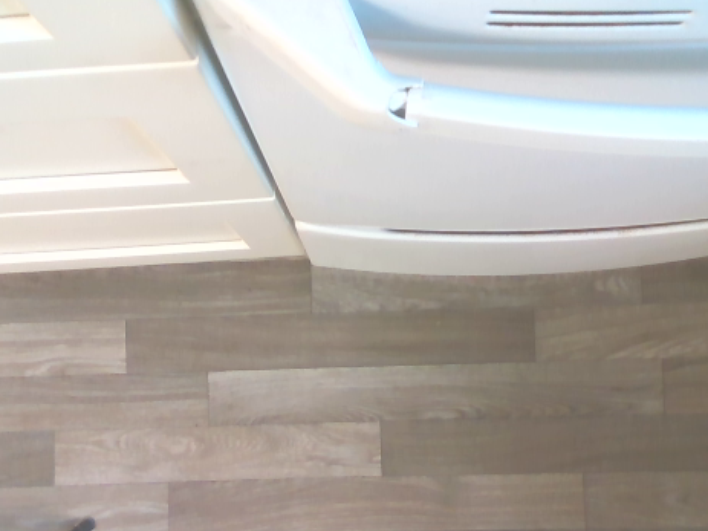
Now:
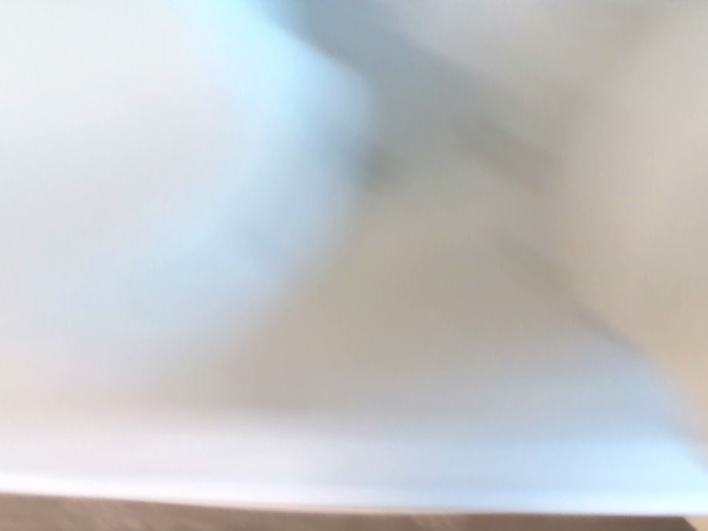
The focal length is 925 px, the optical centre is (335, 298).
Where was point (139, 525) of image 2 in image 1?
[377, 306]
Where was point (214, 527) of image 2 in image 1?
[436, 303]
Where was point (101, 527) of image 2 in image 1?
[347, 310]
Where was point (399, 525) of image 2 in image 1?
[585, 291]
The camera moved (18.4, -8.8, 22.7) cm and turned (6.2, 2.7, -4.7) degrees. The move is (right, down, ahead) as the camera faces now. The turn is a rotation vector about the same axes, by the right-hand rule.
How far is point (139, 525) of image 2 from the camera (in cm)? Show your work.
Match in image 1: (377, 306)
Lens distortion: small
With the camera's turn undone = (377, 306) rotated by (-6.2, -2.7, 4.7) degrees = (329, 408)
Shift in x = 329 - 139 = 190 px
Pixels from centre = 329 - 335 = -6 px
Depth = (focal length * move right - pixels from centre * move ahead) / shift = (925 * 18.4 - (-6) * 22.7) / 190 = (17020 - (-136.2)) / 190 = 17156.2 / 190 = 90.3 cm
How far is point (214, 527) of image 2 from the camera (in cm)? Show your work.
Match in image 1: (436, 303)
Lens distortion: small
With the camera's turn undone = (436, 303) rotated by (-6.2, -2.7, 4.7) degrees = (388, 410)
Shift in x = 388 - 214 = 174 px
Pixels from centre = 388 - 335 = 53 px
Depth = (focal length * move right - pixels from centre * move ahead) / shift = (925 * 18.4 - 53 * 22.7) / 174 = (17020 - 1203.1) / 174 = 15816.9 / 174 = 90.9 cm
